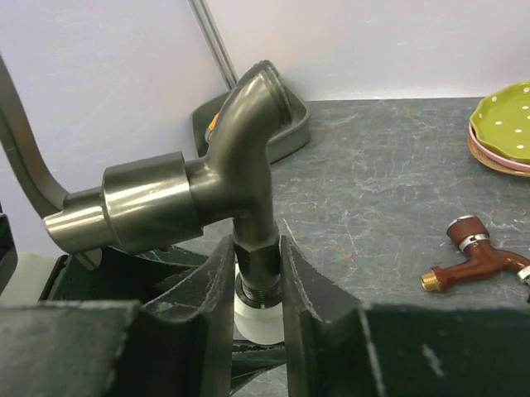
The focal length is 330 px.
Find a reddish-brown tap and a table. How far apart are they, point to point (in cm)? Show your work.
Reddish-brown tap: at (476, 256), depth ≈ 34.2 cm
Table: at (373, 165), depth ≈ 54.3 cm
Offset across the image ≈ 12.5 cm
Depth offset = 54.3 - 34.2 = 20.1 cm
Distance = √(offset across the image² + depth offset²) = √(12.5² + 20.1²) = 23.7 cm
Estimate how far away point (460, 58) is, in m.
0.579
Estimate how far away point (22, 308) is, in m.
0.035
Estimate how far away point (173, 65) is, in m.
0.799
